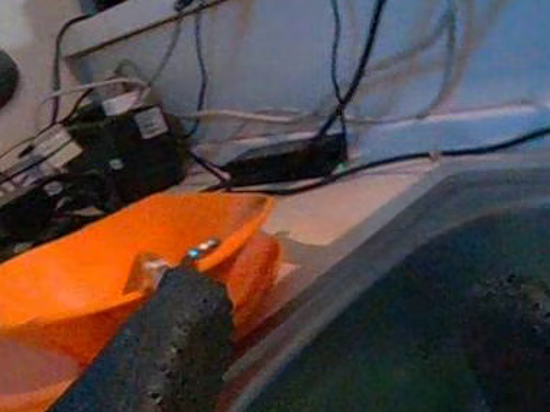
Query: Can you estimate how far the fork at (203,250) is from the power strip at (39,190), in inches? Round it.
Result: 16 in
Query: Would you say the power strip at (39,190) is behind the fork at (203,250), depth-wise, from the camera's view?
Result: Yes
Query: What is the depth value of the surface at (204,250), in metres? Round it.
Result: 0.31 m
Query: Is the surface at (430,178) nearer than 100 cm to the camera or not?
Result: Yes
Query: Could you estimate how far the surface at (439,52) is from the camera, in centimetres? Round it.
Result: 51 cm
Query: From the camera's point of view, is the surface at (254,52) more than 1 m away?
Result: No
